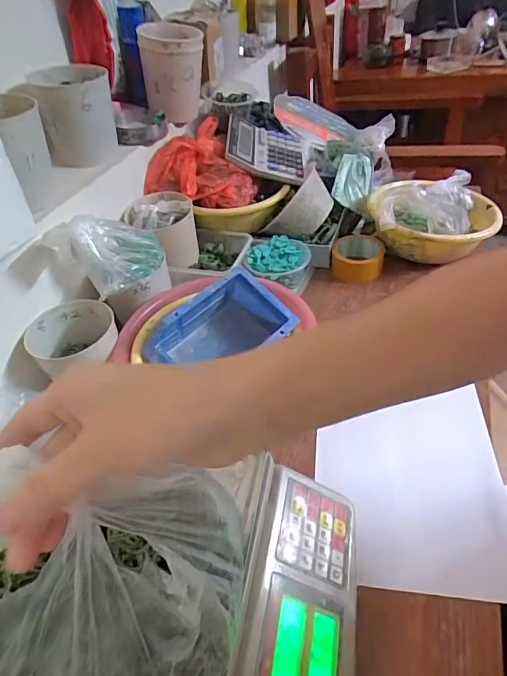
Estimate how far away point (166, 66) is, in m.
0.752
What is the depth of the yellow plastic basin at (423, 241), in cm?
79.5
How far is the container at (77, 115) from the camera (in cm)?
66.8
